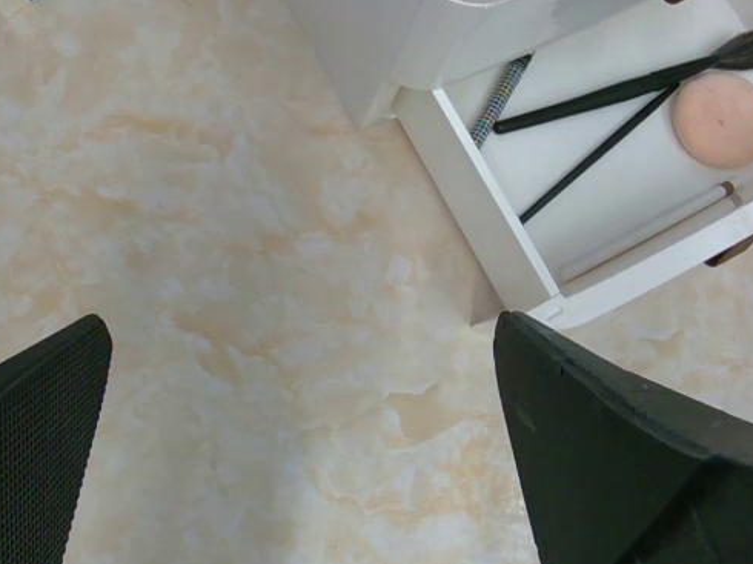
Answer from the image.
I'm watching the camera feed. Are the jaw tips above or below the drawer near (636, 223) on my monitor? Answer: below
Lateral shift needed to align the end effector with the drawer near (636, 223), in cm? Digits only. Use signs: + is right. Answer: 19.5
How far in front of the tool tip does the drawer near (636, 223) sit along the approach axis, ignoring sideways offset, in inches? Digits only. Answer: 6.9
